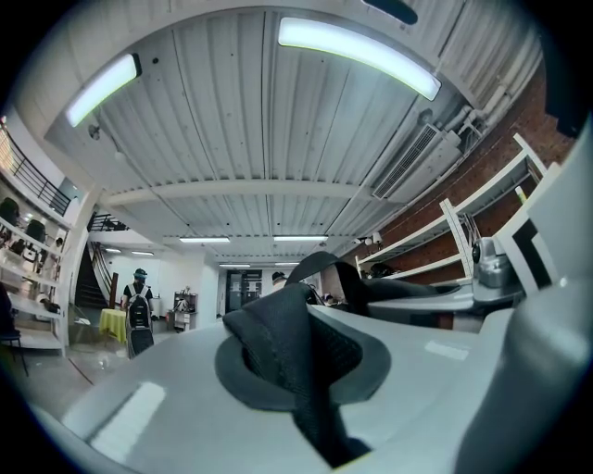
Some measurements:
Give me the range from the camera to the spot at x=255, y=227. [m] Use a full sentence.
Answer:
The spot at x=255, y=227 sits 3.431 m from the camera.
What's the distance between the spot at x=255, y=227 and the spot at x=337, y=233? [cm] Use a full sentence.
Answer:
The 3D distance between the spot at x=255, y=227 and the spot at x=337, y=233 comes to 238.7 cm.
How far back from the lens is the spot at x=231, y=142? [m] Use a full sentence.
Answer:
From the viewpoint of this photo, the spot at x=231, y=142 is 1.397 m away.
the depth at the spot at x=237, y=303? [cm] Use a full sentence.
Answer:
The camera sees the spot at x=237, y=303 at a depth of 482.1 cm.
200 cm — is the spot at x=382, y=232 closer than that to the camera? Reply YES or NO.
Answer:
NO
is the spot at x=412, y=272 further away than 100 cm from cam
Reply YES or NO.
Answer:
YES
